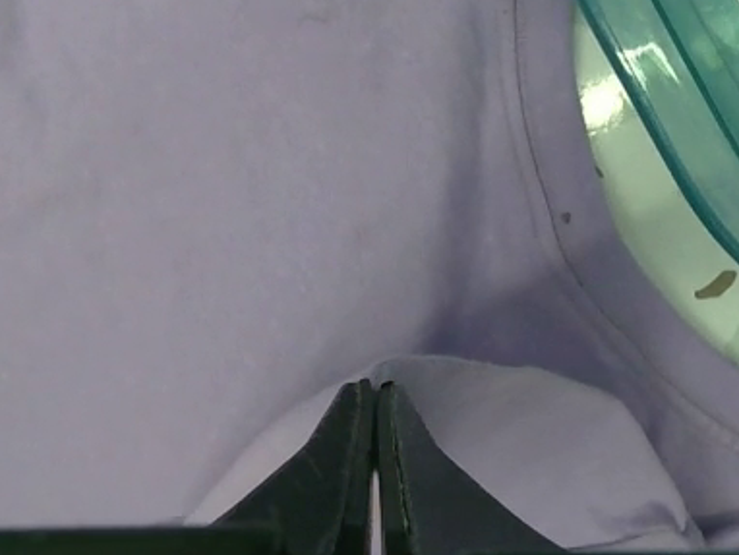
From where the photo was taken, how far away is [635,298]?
10.05 inches

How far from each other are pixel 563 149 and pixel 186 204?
0.15m

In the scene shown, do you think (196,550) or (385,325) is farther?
(385,325)

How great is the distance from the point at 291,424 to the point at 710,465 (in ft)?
0.52

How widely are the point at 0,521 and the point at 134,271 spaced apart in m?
0.17

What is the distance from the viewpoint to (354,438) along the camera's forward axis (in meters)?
0.11

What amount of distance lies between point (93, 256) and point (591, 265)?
0.684ft

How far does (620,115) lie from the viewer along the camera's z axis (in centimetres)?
24.7

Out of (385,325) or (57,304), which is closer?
(385,325)

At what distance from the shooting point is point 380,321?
0.953 feet

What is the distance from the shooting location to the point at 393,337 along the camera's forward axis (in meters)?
0.29

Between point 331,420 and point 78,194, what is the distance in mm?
246

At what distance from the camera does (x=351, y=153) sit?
0.28 metres

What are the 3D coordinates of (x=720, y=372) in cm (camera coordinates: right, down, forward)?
(11.8, 3.2, 25.1)

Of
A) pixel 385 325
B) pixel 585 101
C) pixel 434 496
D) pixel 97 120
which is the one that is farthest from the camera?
pixel 97 120

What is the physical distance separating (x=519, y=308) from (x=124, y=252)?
168mm

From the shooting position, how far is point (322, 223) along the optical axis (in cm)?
29.0

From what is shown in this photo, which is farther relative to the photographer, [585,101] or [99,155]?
[99,155]

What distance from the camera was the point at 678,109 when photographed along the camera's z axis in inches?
6.44

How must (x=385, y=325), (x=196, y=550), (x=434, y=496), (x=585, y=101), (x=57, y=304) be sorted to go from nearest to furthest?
(x=196, y=550) < (x=434, y=496) < (x=585, y=101) < (x=385, y=325) < (x=57, y=304)

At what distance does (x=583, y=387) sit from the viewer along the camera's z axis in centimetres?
26.2

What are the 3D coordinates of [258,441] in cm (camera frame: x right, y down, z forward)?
(-4.7, 7.0, 32.0)

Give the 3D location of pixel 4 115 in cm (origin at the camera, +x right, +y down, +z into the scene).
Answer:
(-15.8, -7.0, 33.3)
